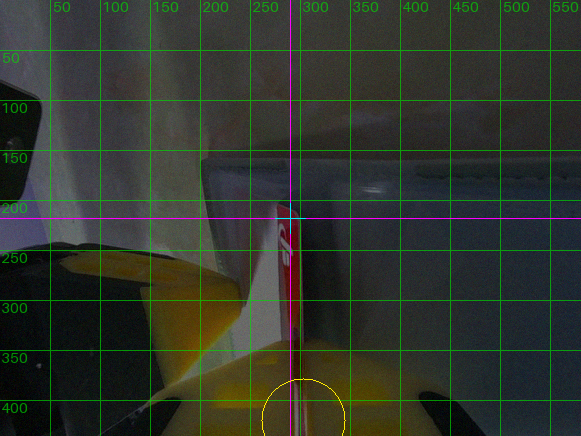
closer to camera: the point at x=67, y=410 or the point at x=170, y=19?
the point at x=67, y=410
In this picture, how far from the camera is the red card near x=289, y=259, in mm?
~95 mm
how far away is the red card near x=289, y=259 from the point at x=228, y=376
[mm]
~34 mm
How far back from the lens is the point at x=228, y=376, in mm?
~71 mm
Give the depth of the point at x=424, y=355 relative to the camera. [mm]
~89 mm
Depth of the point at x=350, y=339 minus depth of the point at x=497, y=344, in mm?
~32 mm
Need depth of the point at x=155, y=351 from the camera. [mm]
~113 mm
